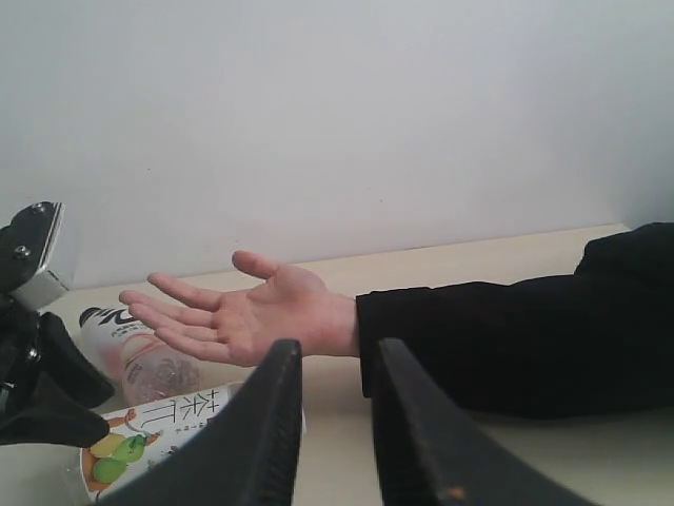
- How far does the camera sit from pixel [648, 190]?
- About 74.4 centimetres.
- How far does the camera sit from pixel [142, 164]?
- About 66.5 centimetres.
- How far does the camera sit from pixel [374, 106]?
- About 65.4 centimetres.
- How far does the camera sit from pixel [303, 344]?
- About 38.0 centimetres.
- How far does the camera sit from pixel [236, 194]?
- About 69.4 centimetres.
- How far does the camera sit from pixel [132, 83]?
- About 61.7 centimetres.
